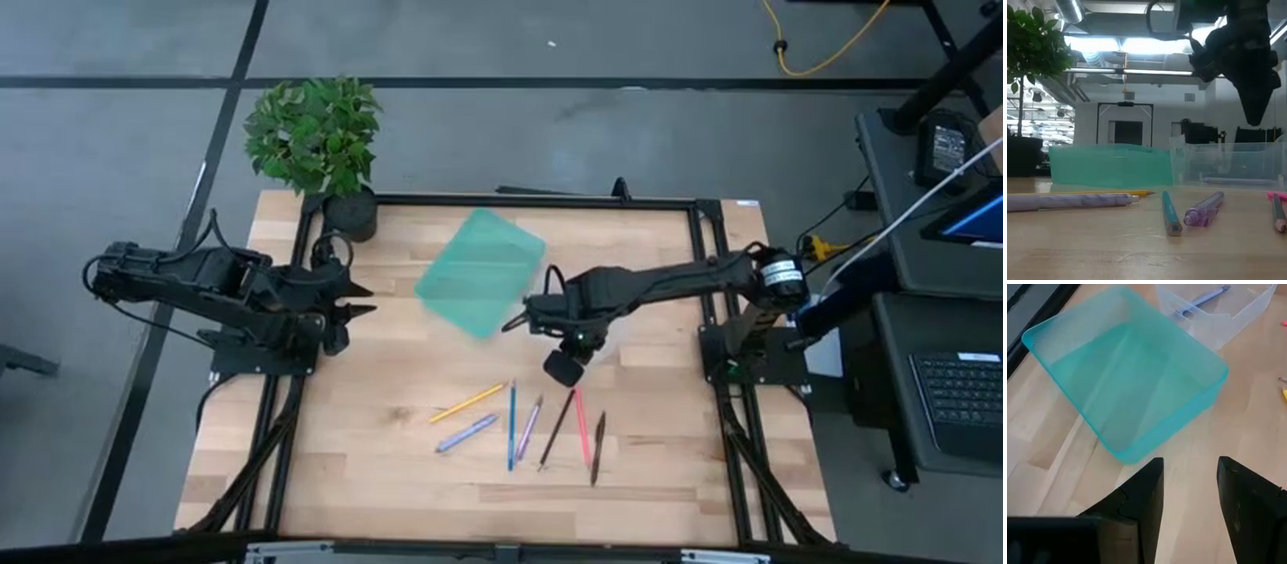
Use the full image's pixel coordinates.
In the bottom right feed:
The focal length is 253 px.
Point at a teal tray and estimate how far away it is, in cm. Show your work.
Location: (1126, 386)
Endpoints: (1073, 404), (1175, 323)
Span in pixels = sqrt((1175 - 1073)^2 + (404 - 323)^2) = 130 px
Physical span ≈ 19.5 cm
Depth = focal length * physical span / span in pixels = 253 * 19.5 / 130 = 38.0 cm
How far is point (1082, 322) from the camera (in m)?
0.41
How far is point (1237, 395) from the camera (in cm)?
38.1
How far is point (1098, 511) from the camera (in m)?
0.06
